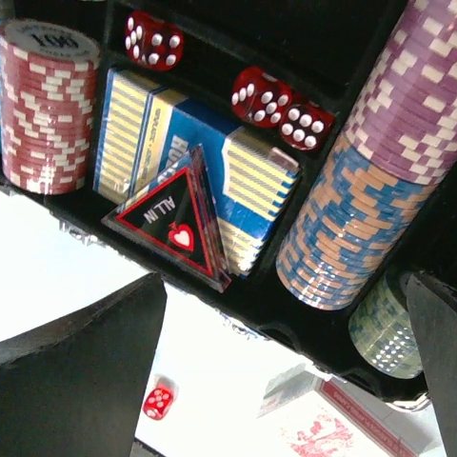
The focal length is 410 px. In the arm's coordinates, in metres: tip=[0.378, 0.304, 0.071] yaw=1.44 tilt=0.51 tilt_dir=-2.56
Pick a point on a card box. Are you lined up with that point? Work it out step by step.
Card box: pixel (185, 143)
Where the gripper would land: (299, 254)
Gap right in the picture: about -0.056 m
Gap up in the picture: about 0.036 m
Picture right, in the arm's axes = (cos(yaw), sin(yaw)) = (cos(1.44), sin(1.44)) = (0.130, 0.991)
Picture up, in the arm's axes = (-sin(yaw), cos(yaw)) = (-0.991, 0.130)
Move = gap right * picture right + gap up * picture up = -0.056 * (0.130, 0.991) + 0.036 * (-0.991, 0.130) = (-0.043, -0.051) m
Target = tip + move = (0.378, 0.304) + (-0.043, -0.051) = (0.335, 0.253) m
Distance to move = sqrt((-0.043)^2 + (-0.051)^2) = 0.067 m
Lined up (within 0.02 m)? 0.067 >= 0.02, so no
